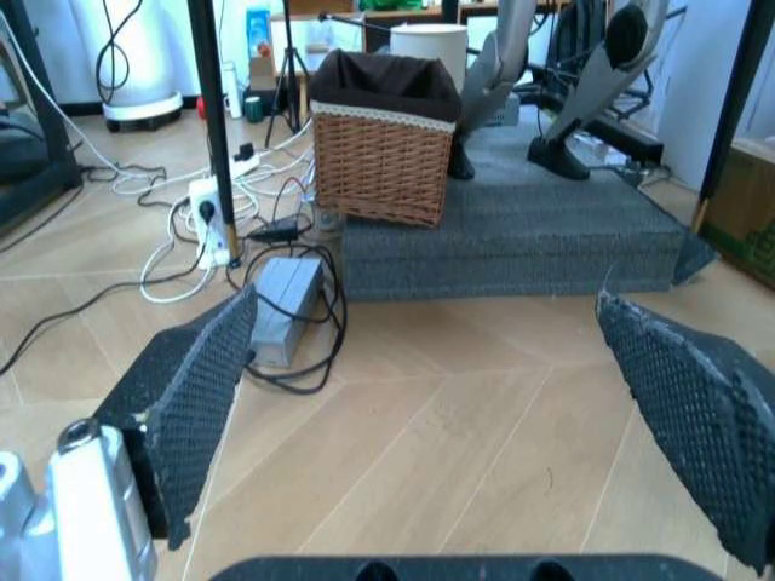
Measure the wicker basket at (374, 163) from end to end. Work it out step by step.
Real size ≈ 28.7 cm
Edge pixels: (315, 155), (445, 174)
Apparent size = √((445 − 315)² + (174 − 155)²) = 131 px
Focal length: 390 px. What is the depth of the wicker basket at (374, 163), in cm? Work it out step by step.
Depth = focal length × real size ÷ apparent size = 390 × 28.7 ÷ 131 = 85.4 cm
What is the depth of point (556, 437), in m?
0.635
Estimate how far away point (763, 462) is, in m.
0.072
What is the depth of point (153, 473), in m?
0.069
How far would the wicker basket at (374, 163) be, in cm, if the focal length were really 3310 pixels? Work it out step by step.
Depth = focal length × real size ÷ apparent size = 3310 × 28.7 ÷ 131 = 725.2 cm
